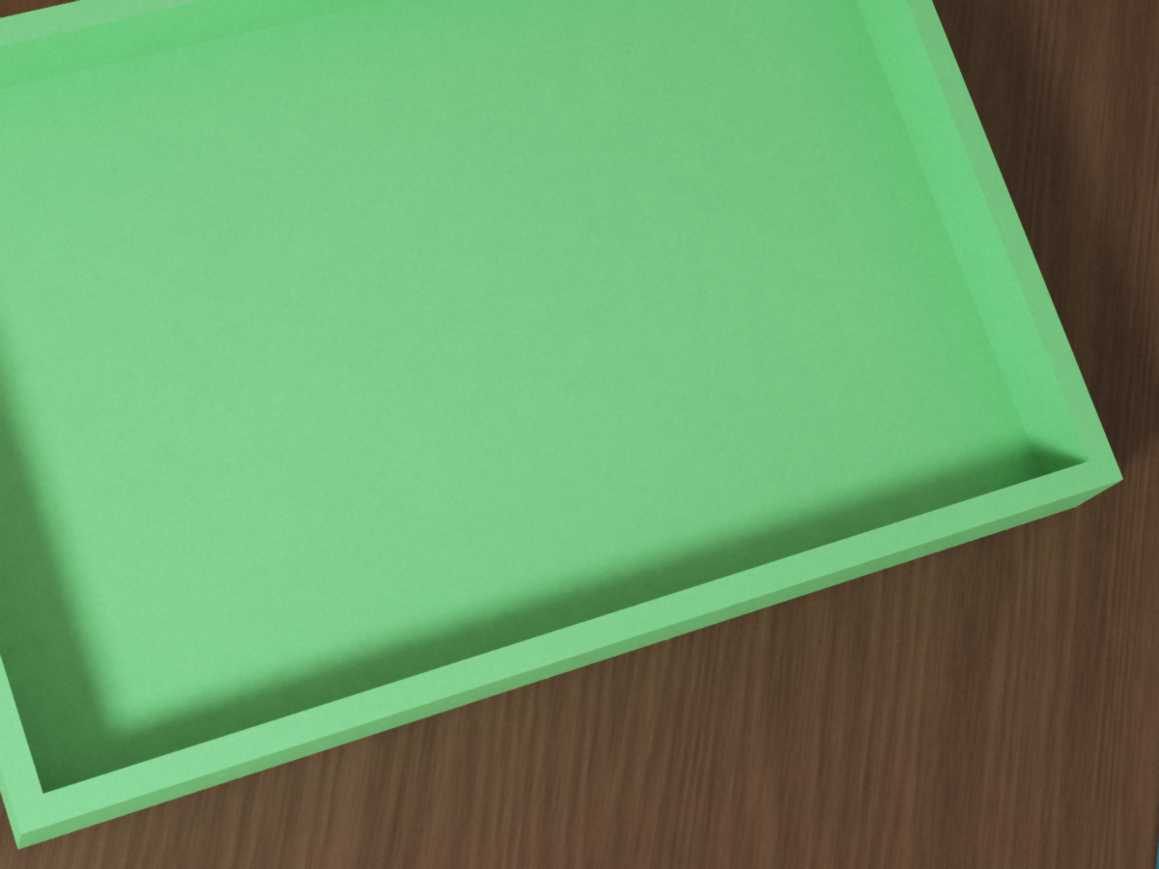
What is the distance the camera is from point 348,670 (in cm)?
63.1

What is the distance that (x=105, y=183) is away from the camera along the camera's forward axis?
25.60 inches

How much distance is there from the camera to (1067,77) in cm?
73.0

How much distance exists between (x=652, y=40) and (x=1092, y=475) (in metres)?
0.169

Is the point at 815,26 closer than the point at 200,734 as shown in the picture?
No

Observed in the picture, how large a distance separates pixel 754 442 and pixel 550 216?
0.081 meters

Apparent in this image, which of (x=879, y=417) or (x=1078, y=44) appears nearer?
(x=879, y=417)

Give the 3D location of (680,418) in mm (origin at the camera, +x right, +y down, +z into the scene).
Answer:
(27, -4, 669)

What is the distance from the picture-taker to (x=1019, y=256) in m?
0.675

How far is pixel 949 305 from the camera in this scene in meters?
0.697

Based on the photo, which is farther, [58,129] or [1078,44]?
[1078,44]

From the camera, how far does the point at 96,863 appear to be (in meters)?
0.608

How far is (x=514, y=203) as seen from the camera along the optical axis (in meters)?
0.675

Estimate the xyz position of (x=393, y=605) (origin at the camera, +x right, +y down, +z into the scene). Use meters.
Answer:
(-0.047, 0.043, 0.638)

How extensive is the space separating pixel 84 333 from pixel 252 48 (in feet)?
0.299

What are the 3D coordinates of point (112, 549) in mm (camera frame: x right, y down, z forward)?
(-115, 29, 625)

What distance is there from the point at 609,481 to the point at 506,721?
6.9 cm

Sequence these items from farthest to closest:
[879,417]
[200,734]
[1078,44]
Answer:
1. [1078,44]
2. [879,417]
3. [200,734]

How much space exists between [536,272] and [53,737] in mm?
175

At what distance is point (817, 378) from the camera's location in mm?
682

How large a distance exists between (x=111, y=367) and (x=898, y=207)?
22.1 cm

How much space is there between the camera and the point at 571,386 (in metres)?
0.665

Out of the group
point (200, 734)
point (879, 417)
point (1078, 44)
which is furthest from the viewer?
point (1078, 44)
